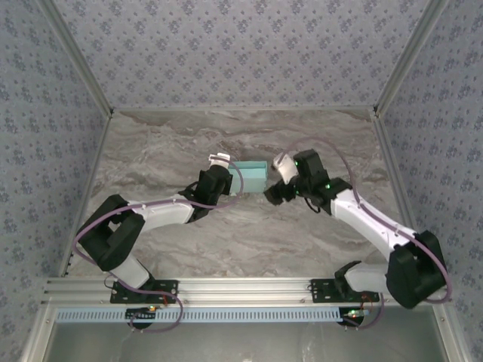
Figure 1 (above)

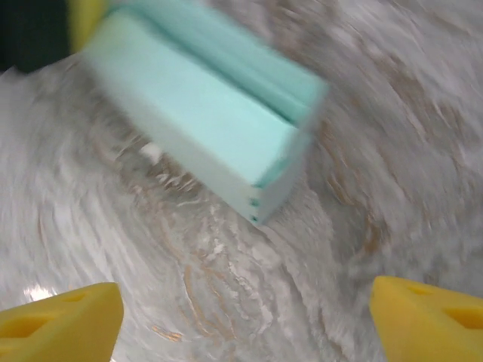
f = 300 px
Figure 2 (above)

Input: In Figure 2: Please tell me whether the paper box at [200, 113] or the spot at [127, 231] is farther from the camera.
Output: the spot at [127, 231]
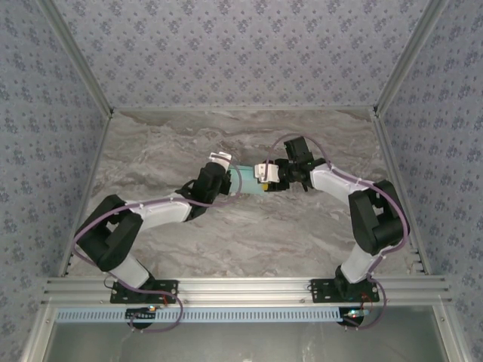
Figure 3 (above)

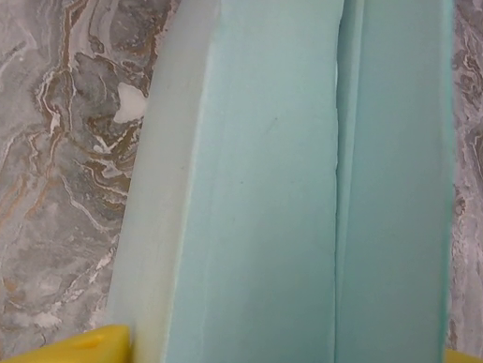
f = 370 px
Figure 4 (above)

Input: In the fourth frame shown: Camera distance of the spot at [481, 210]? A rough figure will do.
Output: approximately 290 millimeters
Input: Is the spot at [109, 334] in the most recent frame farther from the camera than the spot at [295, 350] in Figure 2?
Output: no
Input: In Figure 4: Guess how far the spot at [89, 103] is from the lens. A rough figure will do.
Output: approximately 171 millimeters
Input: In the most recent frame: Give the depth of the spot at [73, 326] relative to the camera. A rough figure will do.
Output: approximately 144 millimeters
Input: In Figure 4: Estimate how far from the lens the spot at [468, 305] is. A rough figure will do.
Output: approximately 258 millimeters
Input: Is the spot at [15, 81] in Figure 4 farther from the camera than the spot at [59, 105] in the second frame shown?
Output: no
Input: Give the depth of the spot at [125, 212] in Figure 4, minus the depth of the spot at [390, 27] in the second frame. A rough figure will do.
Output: -136 millimeters
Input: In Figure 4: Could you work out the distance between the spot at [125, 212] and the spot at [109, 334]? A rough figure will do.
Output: approximately 88 millimeters
